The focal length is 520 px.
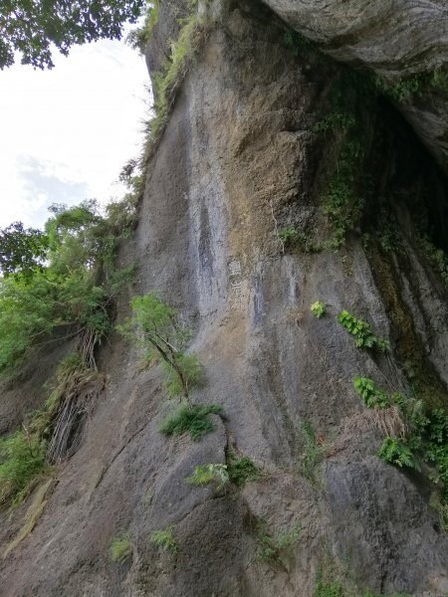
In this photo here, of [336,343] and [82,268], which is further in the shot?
[82,268]

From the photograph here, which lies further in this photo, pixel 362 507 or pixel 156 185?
pixel 156 185

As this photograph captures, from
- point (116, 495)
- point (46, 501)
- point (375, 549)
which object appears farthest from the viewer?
point (46, 501)

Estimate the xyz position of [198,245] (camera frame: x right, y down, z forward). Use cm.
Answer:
(-51, -107, 1051)

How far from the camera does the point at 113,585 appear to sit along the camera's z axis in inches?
262

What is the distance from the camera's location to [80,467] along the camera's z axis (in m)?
9.50

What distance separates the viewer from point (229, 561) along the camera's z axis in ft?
20.4

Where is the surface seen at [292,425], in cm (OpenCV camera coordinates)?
(97, 181, 743)

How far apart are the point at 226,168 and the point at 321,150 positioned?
5.96 feet

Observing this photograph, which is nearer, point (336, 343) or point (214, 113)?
point (336, 343)

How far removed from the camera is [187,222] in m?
11.0

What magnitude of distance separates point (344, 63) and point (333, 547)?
785 centimetres

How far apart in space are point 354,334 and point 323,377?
84cm

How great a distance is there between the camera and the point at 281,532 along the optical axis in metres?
6.37

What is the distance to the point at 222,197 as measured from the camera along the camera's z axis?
10.0m

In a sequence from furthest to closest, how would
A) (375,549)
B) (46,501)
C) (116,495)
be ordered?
(46,501) → (116,495) → (375,549)

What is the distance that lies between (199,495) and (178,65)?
9068 mm

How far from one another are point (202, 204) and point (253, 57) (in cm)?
298

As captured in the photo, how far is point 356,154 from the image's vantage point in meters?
9.81

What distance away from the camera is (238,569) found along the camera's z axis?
6.18 meters

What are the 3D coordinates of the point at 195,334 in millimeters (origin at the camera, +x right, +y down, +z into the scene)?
(-530, 679, 9742)

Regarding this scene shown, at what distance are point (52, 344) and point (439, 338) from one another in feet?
28.3

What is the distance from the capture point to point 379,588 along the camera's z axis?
565 centimetres
